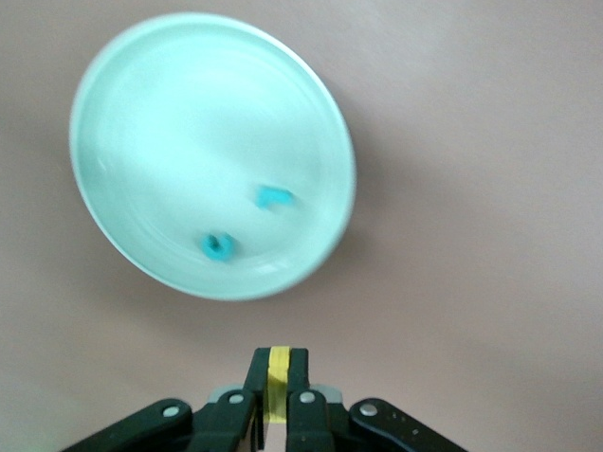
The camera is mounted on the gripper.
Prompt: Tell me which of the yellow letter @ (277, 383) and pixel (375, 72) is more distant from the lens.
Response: pixel (375, 72)

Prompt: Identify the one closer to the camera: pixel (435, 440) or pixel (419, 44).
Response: pixel (435, 440)

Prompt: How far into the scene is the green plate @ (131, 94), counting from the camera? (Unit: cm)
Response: 25.2

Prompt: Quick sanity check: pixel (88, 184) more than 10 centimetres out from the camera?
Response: yes

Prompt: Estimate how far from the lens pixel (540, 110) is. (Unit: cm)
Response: 24.3

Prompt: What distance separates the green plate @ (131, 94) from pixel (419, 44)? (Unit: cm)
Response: 19.5

